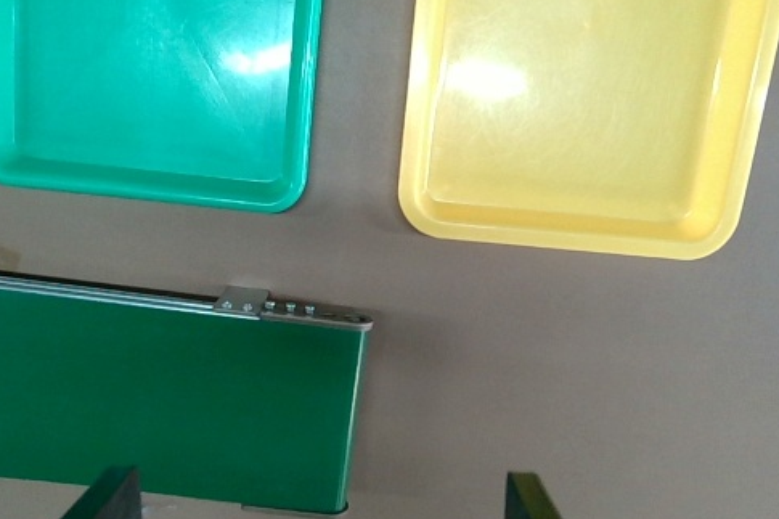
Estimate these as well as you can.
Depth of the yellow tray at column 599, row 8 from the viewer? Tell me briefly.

Close to 46.7 cm.

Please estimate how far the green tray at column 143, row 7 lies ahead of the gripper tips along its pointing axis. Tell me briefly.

The green tray at column 143, row 7 is 33.0 cm ahead.

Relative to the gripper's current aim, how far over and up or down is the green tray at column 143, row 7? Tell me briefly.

Shift 15.7 cm left and 21.4 cm up.

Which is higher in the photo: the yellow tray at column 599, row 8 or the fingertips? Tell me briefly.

The yellow tray at column 599, row 8 is higher in the photo.

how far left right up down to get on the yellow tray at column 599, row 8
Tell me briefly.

The move is 18.7 cm right and 21.3 cm up.

